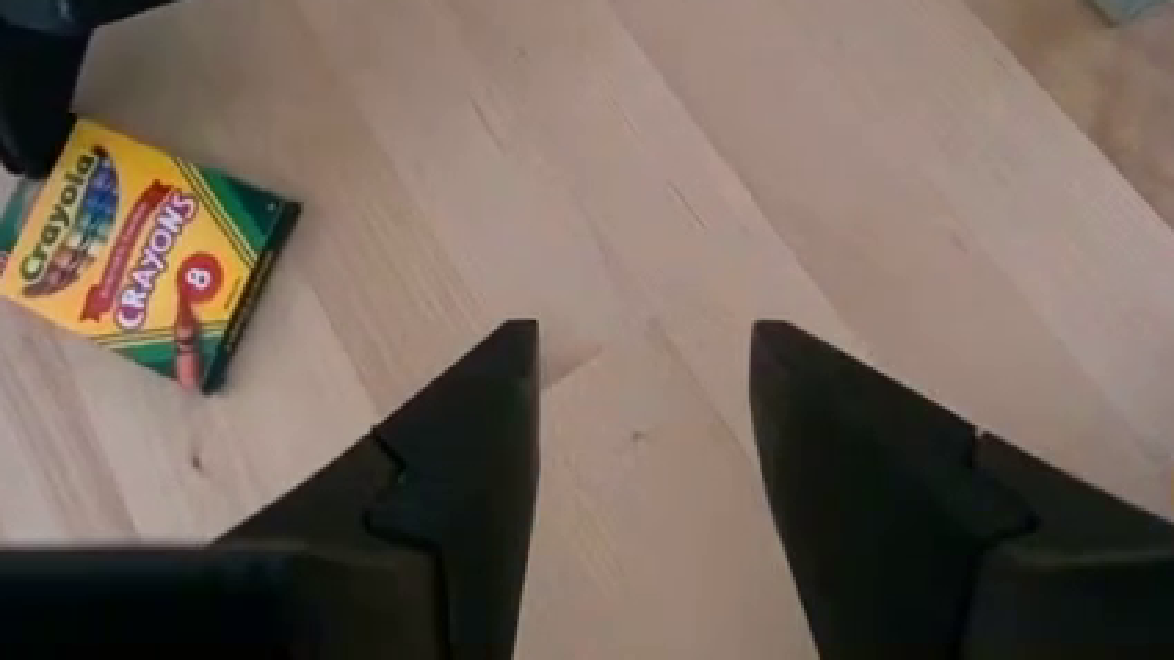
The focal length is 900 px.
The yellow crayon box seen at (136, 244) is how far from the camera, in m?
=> approximately 0.320 metres
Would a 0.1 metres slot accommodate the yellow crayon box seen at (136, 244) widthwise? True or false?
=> true
